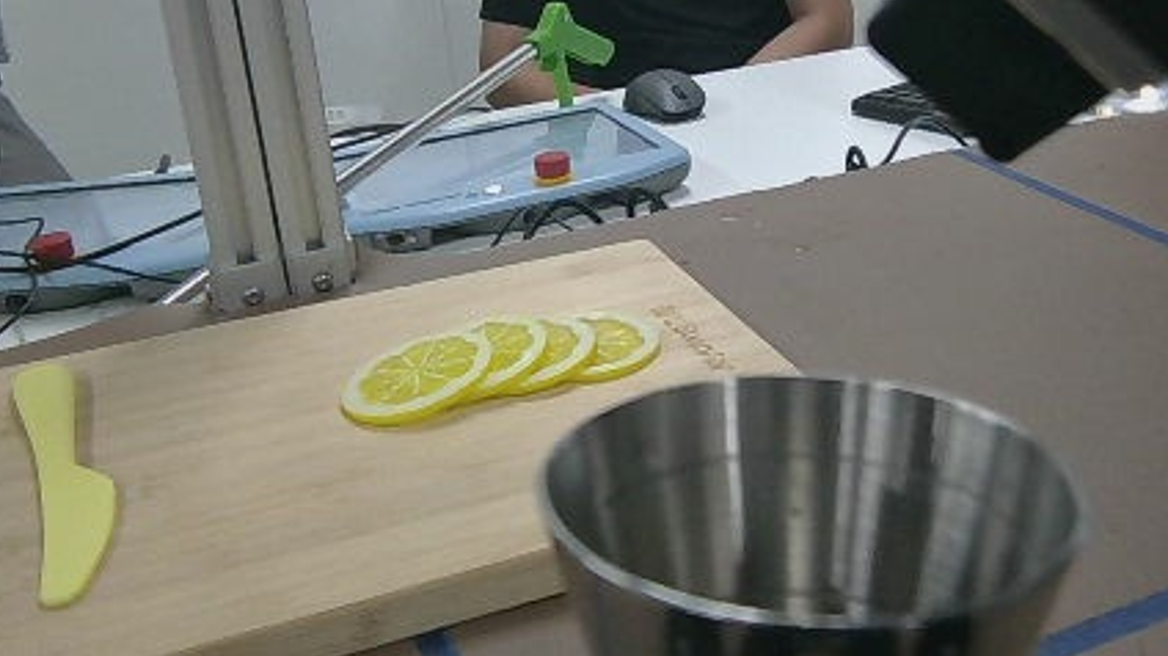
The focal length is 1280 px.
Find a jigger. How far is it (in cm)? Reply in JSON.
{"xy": [811, 563], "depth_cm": 14.6}
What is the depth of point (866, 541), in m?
0.144
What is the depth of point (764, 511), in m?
0.144
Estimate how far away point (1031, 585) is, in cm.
10.6
